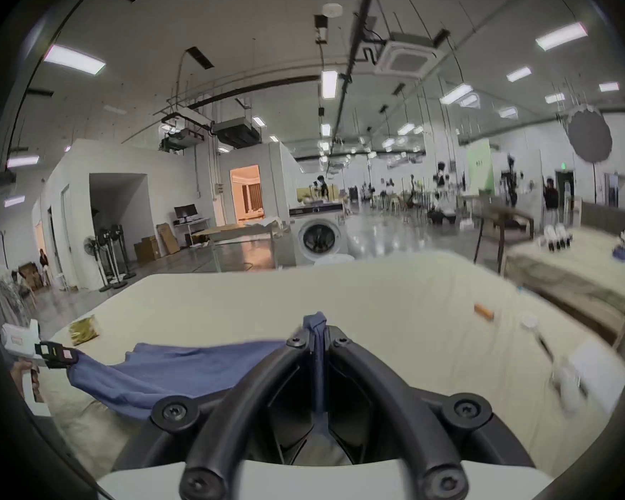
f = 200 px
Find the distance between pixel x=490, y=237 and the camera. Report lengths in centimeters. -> The camera is 158.9 centimeters from pixel x=490, y=237.
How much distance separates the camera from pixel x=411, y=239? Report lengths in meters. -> Maybe 3.470 meters.
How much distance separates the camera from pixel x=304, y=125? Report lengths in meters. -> I'd say 8.107 meters.
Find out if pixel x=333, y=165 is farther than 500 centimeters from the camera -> yep
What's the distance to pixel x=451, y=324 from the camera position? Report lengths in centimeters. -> 44.0 centimeters, roughly.
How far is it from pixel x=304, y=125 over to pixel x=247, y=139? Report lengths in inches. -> Roughly 135.7 inches in a straight line.
